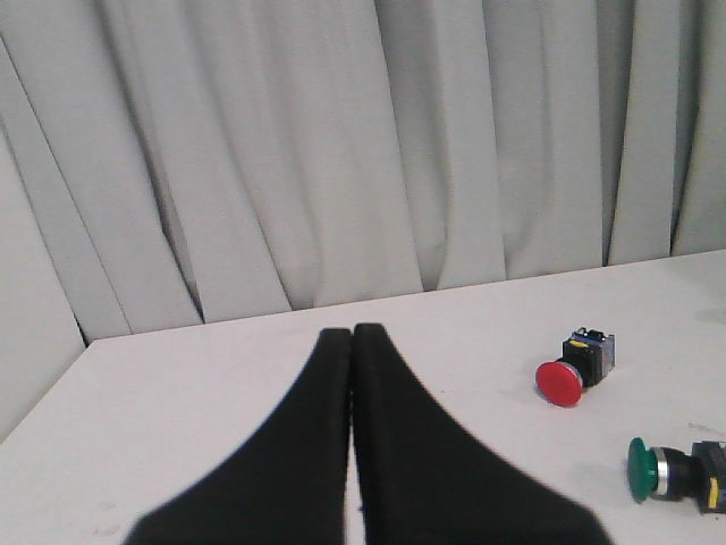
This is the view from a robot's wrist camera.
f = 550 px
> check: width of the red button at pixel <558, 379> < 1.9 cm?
No
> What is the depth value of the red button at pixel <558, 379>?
About 48 cm
